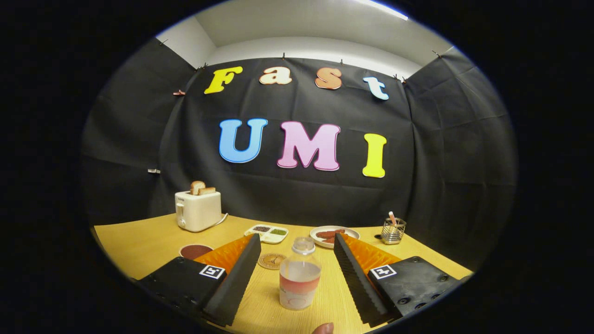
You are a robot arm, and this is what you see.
<question>In terms of distance to the camera, which is greater: the round coaster at (x=272, y=260) or the toaster at (x=198, y=209)?</question>
<answer>toaster</answer>
<question>In terms of distance to the camera, which is greater: the divided dish at (x=267, y=233) or point (x=404, y=89)?</question>
<answer>point (x=404, y=89)</answer>
<question>In terms of distance to the camera, which is greater: the dark cup at (x=195, y=251) or the capped bottle at (x=300, y=273)?</question>
<answer>dark cup</answer>
<question>In terms of distance to the camera, which is greater: point (x=316, y=80) or point (x=417, y=195)?</question>
<answer>point (x=316, y=80)</answer>
<question>I'd like to know the distance between the divided dish at (x=267, y=233) and the round coaster at (x=272, y=260). Report lengths in centimeters. Just the number.</question>
<answer>16.7</answer>
